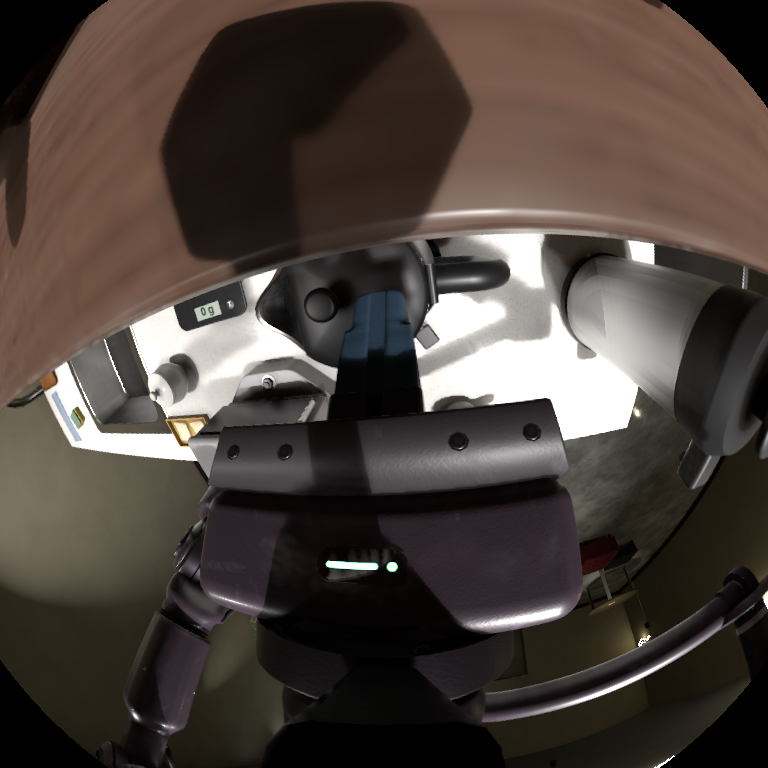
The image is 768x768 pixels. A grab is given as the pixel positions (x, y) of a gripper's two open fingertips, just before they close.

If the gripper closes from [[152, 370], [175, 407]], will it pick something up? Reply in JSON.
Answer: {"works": true}

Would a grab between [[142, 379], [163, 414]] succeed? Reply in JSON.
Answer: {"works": false, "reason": "misses"}

